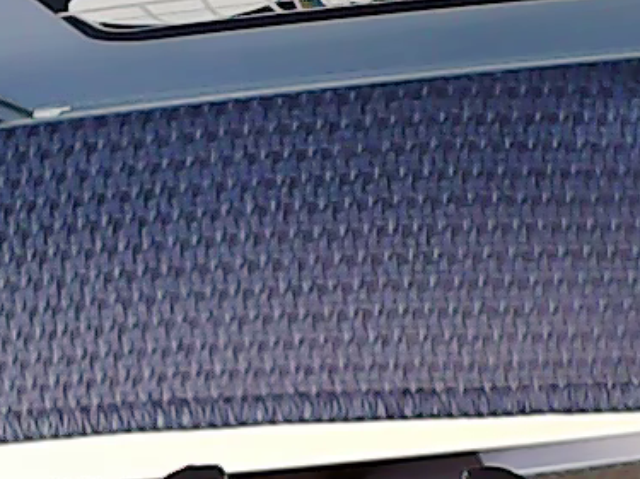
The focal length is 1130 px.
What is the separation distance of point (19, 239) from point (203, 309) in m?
0.052

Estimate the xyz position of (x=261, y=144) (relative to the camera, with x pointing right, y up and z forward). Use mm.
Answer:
(-15, 24, 288)

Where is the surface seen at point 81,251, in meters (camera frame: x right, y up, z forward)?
(-0.062, -0.003, 0.292)

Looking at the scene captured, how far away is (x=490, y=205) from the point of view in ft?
0.937

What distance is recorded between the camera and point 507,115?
11.20 inches

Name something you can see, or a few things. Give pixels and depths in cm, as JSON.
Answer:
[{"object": "blue carpet", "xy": [340, 251], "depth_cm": 28.8}]

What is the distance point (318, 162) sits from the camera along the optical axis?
287 millimetres

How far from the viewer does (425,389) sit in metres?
0.291

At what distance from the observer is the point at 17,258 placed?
0.293 m

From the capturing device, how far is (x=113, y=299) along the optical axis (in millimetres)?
292

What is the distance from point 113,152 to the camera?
290 millimetres

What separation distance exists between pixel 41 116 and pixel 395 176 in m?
0.093

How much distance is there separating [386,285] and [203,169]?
0.182 ft

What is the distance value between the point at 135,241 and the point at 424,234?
74 millimetres

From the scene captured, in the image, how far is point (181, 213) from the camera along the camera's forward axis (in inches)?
11.42
